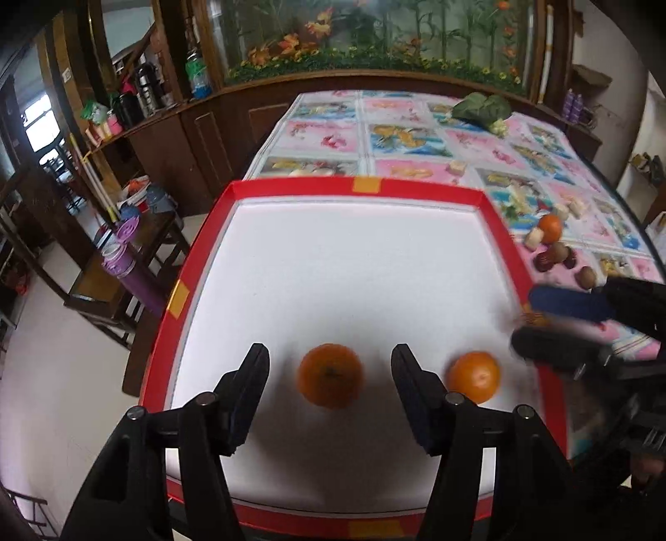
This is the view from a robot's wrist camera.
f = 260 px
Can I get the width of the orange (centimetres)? approximately 3.4 centimetres
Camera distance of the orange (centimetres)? approximately 11.9 centimetres
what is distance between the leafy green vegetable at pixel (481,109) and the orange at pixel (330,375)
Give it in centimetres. approximately 56.5 centimetres
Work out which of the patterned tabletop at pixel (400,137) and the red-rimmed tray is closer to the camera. the red-rimmed tray
